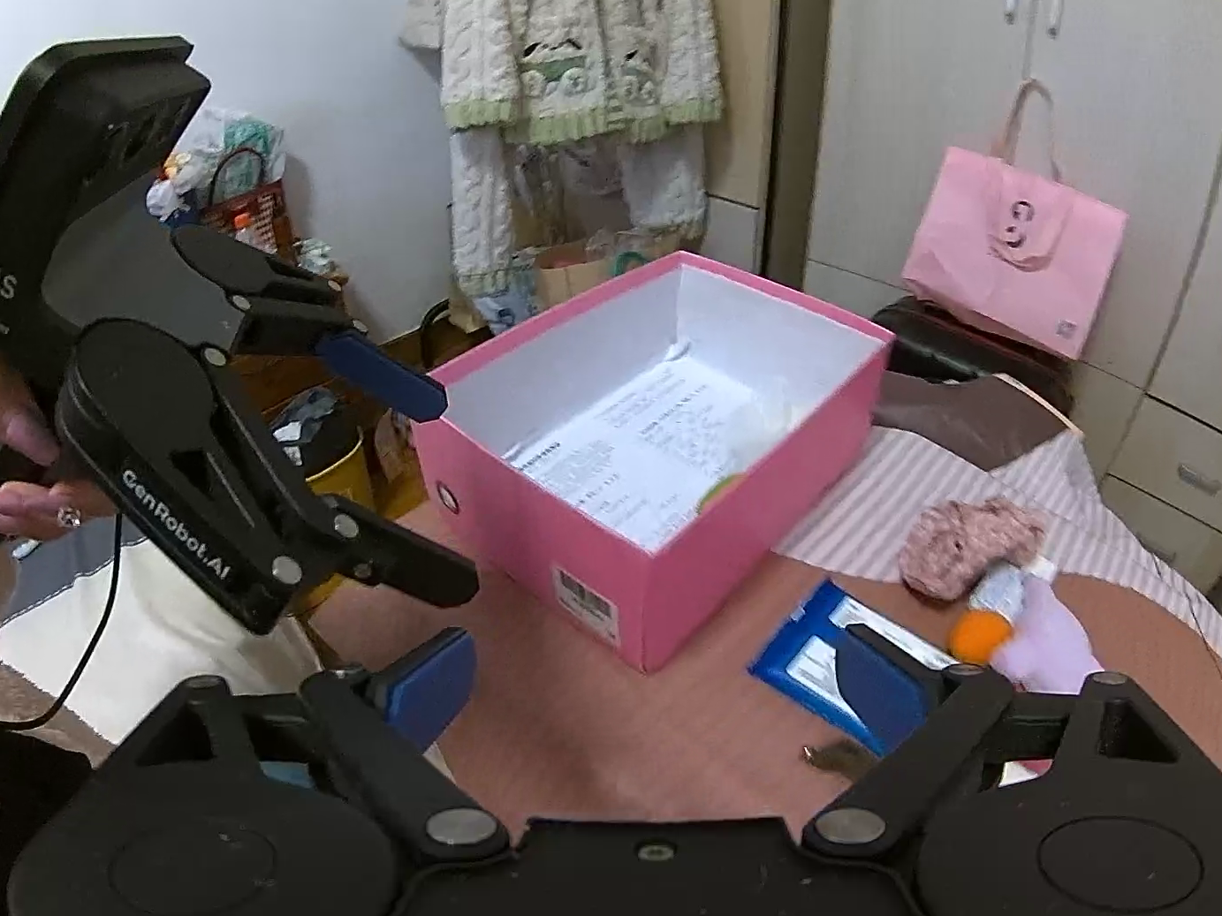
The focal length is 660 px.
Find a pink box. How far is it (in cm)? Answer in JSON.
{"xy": [647, 359], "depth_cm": 58.3}
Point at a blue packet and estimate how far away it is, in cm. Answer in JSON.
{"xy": [794, 663], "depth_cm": 36.4}
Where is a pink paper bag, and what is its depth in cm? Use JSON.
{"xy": [1015, 253], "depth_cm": 85.0}
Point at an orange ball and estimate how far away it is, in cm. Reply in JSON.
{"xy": [981, 631], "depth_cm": 35.1}
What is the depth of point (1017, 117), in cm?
81.1
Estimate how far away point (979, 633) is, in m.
0.350
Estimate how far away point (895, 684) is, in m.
0.100
